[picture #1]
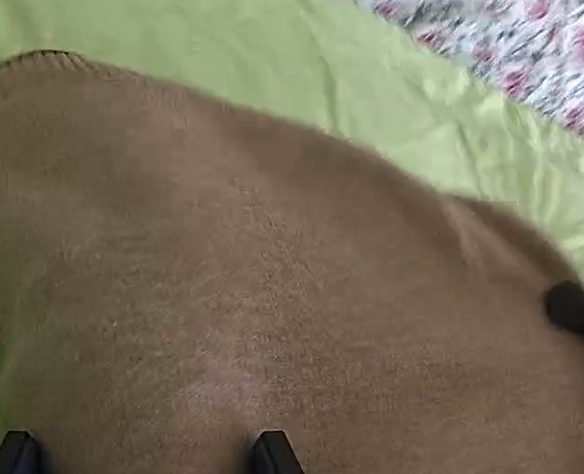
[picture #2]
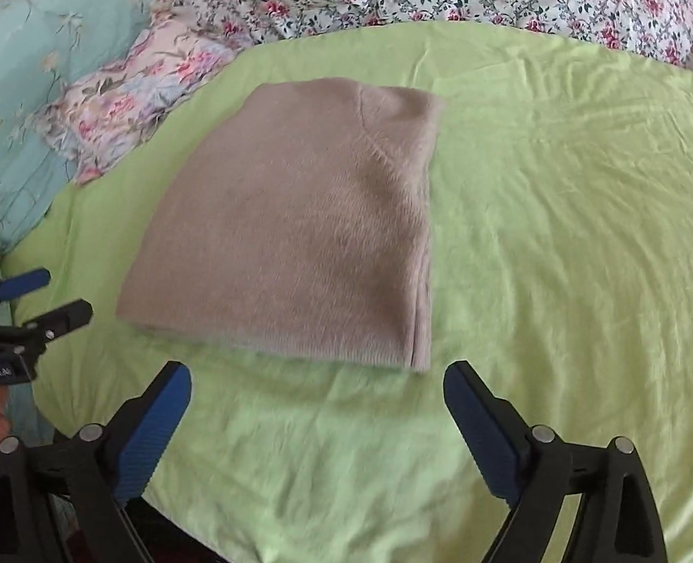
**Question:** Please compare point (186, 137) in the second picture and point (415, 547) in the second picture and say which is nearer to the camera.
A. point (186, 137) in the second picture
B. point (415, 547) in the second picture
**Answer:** B

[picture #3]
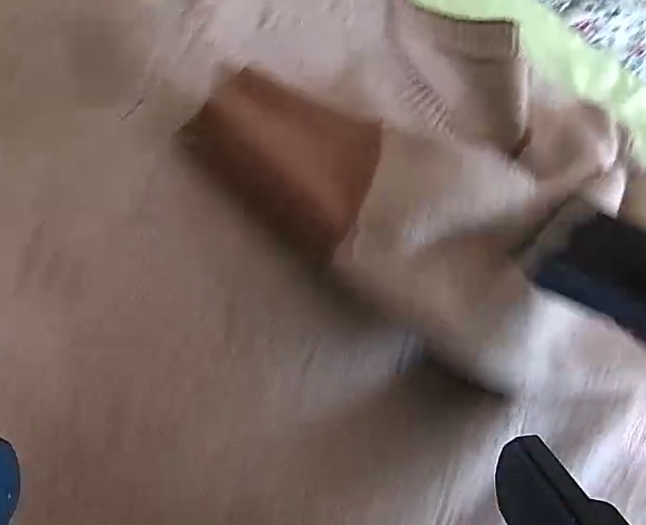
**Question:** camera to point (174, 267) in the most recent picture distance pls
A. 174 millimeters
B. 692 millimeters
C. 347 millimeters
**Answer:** A

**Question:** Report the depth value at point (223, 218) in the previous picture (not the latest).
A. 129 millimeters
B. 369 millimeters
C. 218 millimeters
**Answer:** C

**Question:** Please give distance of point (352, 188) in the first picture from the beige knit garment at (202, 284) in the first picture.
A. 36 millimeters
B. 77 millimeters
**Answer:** B

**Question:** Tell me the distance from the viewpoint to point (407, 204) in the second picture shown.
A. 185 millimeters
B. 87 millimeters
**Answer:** A

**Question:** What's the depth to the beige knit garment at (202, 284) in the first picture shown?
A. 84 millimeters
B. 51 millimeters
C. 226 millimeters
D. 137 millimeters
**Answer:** D

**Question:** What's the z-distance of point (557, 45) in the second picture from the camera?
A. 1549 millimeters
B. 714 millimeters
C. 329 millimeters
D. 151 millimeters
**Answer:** C

